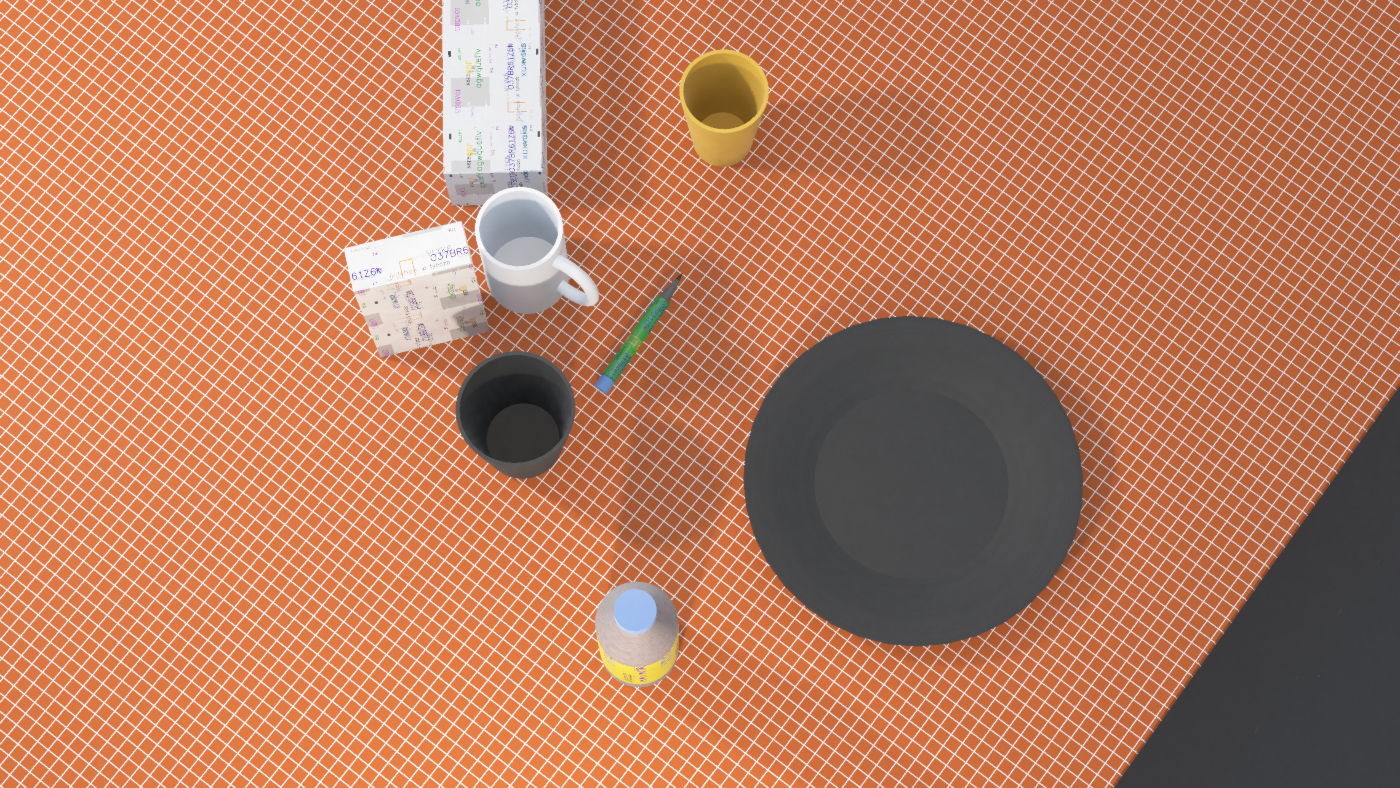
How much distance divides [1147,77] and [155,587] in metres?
0.88

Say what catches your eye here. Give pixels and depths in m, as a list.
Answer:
- bottle (637, 634): 1.839 m
- cup (723, 104): 2.074 m

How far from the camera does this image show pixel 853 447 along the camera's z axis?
201.4 centimetres

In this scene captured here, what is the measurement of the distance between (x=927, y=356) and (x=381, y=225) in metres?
0.44

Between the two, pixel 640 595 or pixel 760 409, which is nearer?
pixel 640 595

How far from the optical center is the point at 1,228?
6.768 feet

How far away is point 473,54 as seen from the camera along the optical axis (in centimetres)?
202.4

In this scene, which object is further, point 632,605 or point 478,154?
point 478,154

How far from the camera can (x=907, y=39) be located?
210.8 cm

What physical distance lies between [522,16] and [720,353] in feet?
1.00

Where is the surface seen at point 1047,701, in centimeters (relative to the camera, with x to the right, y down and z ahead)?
(26.3, 23.2, 196.6)

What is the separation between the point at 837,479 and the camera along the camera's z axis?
6.585 ft

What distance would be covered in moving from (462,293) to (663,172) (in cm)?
22.9

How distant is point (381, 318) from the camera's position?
194.5 centimetres

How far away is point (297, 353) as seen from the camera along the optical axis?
2.04 metres

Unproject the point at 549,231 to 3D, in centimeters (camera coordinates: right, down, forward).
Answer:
(-11.7, -12.6, 202.6)

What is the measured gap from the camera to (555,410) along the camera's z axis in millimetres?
2000
